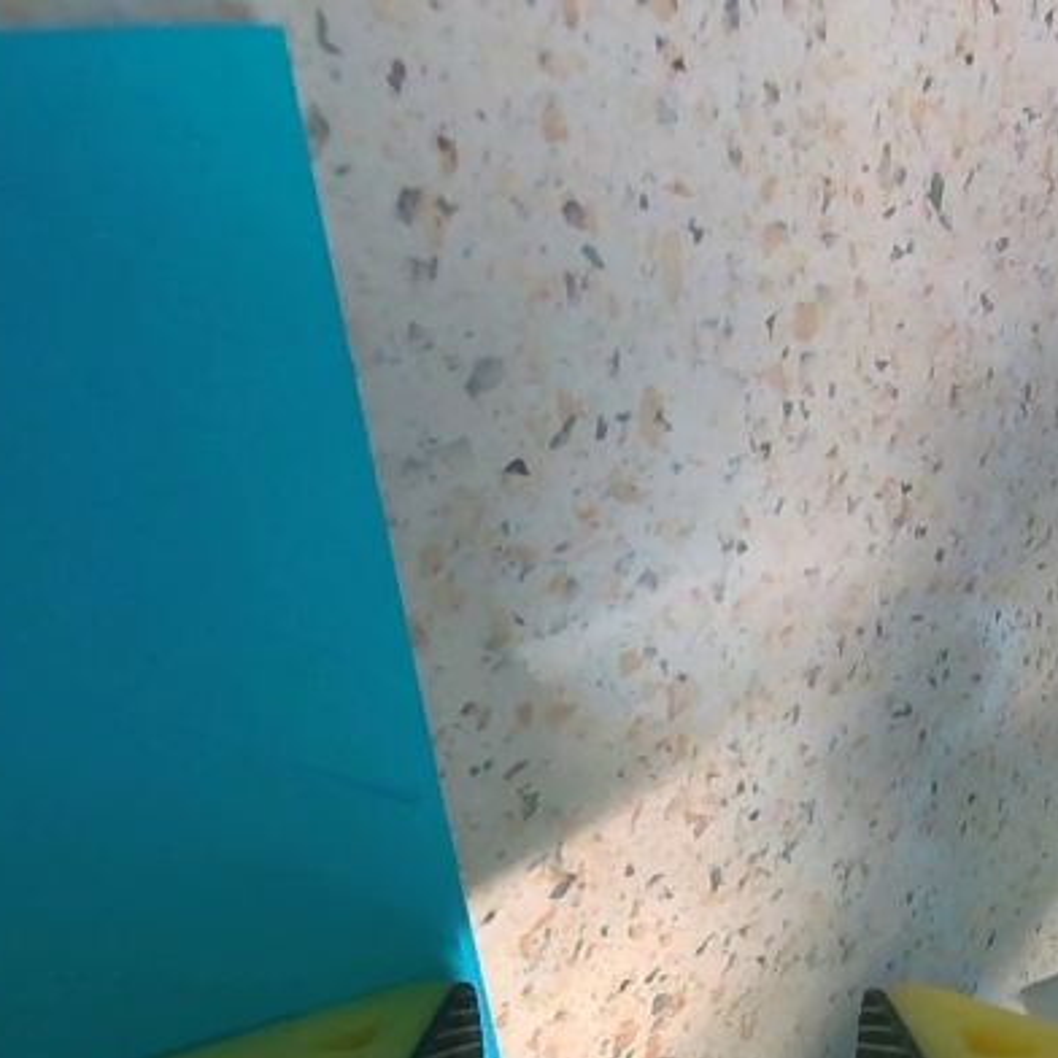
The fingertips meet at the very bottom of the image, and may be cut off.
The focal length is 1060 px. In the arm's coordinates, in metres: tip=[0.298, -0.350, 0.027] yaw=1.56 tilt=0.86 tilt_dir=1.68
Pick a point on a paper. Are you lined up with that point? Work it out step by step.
Paper: at (63, 541)
Where the gripper would land, going straight down: (535, 950)
Gap right in the picture ≈ -0.035 m
Gap up in the picture ≈ 0.050 m
Picture right, in the arm's axes = (cos(yaw), sin(yaw)) = (cos(1.56), sin(1.56)) = (0.011, 1.000)
Picture up, in the arm's axes = (-sin(yaw), cos(yaw)) = (-1.000, 0.011)
Move = gap right · picture right + gap up · picture up = -0.035 · (0.011, 1.000) + 0.050 · (-1.000, 0.011) = (-0.050, -0.034) m
New position = tip + move = (0.298, -0.350) + (-0.050, -0.034) = (0.248, -0.384) m
Length of the move = √((-0.050)² + (-0.034)²) = 0.060 m
Lined up (within 0.02 m)? 0.060 ≥ 0.02, so no
